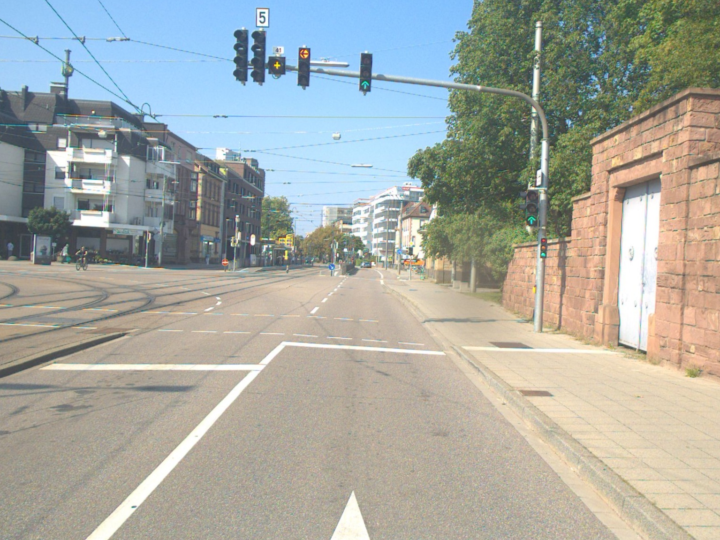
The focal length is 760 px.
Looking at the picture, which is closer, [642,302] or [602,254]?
[642,302]

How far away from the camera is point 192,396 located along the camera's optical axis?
8155 mm

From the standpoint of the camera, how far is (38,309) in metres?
19.1

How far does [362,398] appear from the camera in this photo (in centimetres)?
848

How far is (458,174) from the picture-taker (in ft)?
92.5

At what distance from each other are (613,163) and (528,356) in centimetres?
443

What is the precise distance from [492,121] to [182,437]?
877 inches

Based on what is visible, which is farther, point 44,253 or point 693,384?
point 44,253

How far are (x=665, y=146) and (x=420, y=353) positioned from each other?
5.13 meters

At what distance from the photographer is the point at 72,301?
22.7m

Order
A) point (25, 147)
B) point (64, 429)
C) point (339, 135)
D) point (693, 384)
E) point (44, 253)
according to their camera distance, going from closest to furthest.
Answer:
1. point (64, 429)
2. point (693, 384)
3. point (339, 135)
4. point (44, 253)
5. point (25, 147)

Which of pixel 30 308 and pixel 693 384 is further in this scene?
pixel 30 308

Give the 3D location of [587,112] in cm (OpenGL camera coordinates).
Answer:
(879, 578, -2880)

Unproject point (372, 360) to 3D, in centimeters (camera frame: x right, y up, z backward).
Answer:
(19, -131, -1149)

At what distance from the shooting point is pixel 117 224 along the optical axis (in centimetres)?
7377

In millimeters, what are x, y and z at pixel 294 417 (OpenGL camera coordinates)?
(-634, -1358, -7367)

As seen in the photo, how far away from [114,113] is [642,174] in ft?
236

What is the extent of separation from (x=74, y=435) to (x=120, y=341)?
7087 millimetres

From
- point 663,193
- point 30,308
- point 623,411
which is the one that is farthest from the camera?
point 30,308

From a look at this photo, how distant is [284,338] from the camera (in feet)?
46.8

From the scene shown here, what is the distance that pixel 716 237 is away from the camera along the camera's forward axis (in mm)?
9861

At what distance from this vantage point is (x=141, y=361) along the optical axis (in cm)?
1085

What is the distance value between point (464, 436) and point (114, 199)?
71.0 metres
